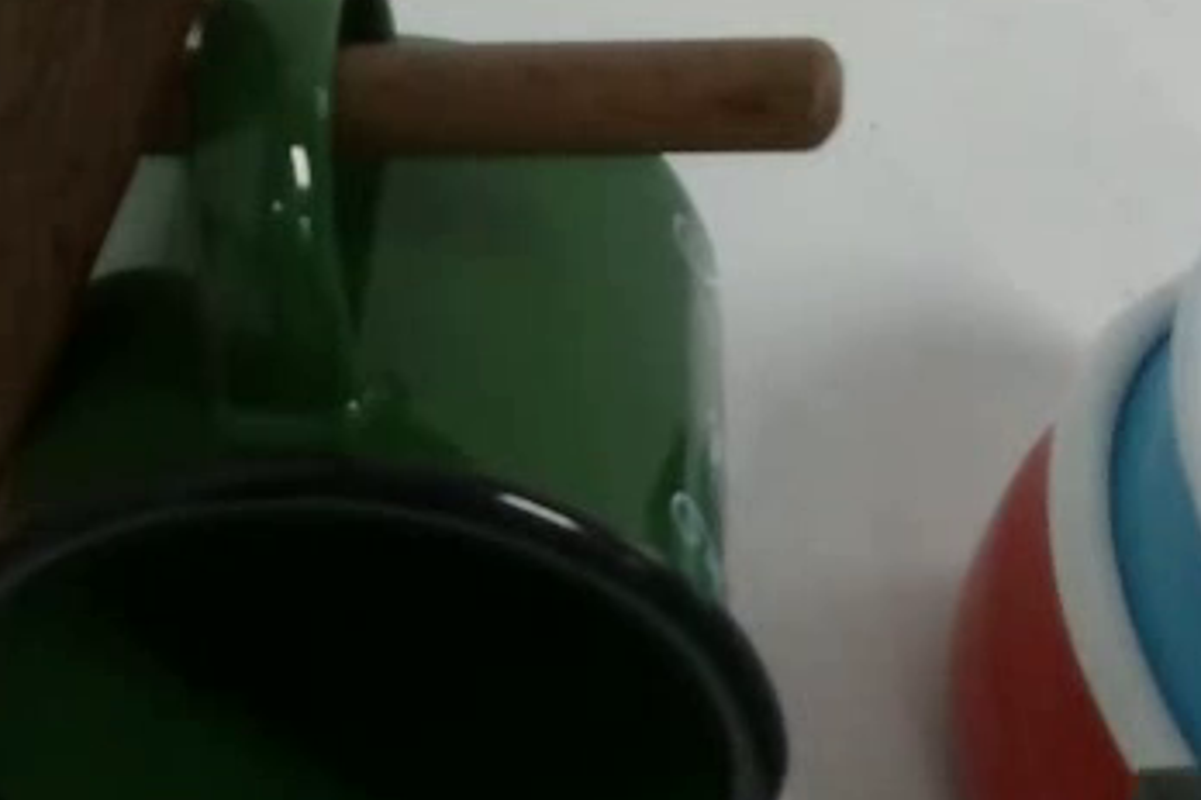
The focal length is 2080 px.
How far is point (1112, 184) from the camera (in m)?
0.493
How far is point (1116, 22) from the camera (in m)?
0.522
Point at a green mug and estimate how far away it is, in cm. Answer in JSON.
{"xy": [346, 584], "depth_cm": 27.9}
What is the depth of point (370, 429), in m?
0.192
